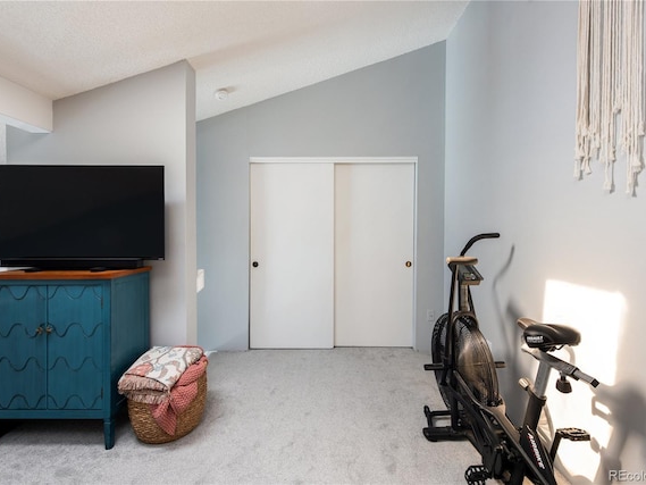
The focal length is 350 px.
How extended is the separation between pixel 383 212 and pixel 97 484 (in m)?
2.99

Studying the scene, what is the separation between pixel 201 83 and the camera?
2.79 meters

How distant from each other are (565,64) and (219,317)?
3.30 metres

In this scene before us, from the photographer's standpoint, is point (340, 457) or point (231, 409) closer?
point (340, 457)

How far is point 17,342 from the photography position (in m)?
1.88

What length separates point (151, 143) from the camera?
2.37 metres

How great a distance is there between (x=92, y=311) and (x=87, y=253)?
0.41 metres

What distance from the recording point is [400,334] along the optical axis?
11.9ft

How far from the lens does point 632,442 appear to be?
4.18ft

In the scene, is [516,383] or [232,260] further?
[232,260]

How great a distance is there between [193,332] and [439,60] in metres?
3.39

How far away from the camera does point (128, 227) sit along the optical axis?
2.15 metres

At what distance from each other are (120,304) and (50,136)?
1315 millimetres

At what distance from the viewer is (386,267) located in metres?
3.62

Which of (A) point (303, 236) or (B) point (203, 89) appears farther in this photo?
(A) point (303, 236)

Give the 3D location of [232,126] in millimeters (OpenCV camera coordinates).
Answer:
(-918, -1167, 3472)

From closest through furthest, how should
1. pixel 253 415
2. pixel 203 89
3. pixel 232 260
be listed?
pixel 253 415 < pixel 203 89 < pixel 232 260

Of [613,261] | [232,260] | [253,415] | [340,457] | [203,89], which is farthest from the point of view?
[232,260]

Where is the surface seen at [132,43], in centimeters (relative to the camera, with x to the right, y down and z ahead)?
(-112, -116, 201)

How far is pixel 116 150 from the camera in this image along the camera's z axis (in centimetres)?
235

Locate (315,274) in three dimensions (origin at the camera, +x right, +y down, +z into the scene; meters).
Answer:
(-0.08, 0.33, 3.57)

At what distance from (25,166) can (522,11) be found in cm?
307

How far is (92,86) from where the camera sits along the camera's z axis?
2.29 meters
